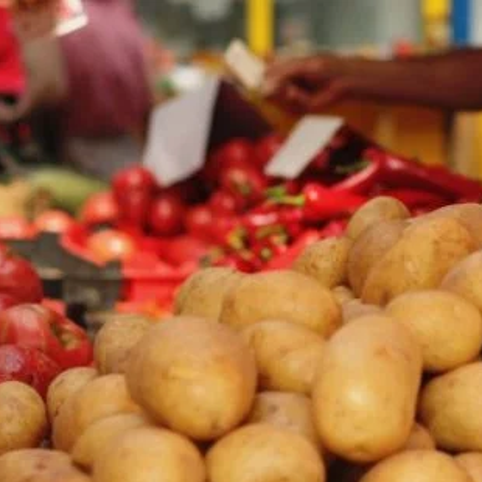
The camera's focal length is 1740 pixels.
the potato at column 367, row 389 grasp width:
6.6cm
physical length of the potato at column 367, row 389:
9.7cm
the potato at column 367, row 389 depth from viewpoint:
113.3cm
